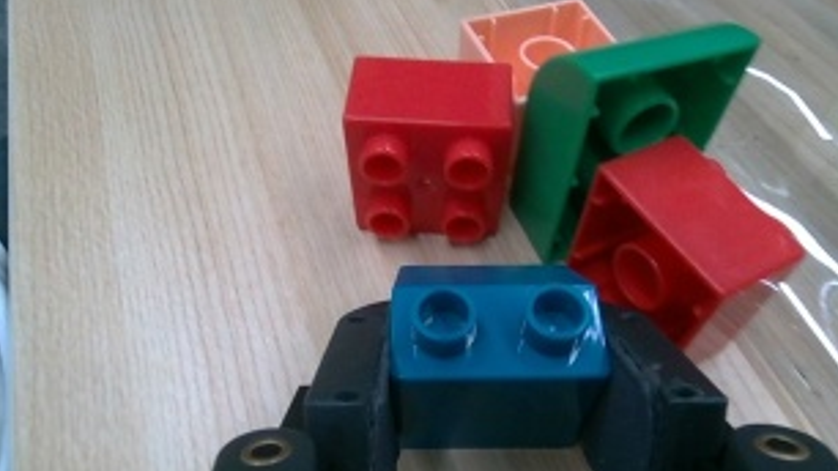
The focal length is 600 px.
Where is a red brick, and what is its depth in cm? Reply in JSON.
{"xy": [686, 239], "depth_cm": 9.5}
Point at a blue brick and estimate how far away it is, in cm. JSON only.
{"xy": [497, 351], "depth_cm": 8.1}
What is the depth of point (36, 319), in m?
0.121
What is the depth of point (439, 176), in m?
0.118
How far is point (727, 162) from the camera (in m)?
0.148
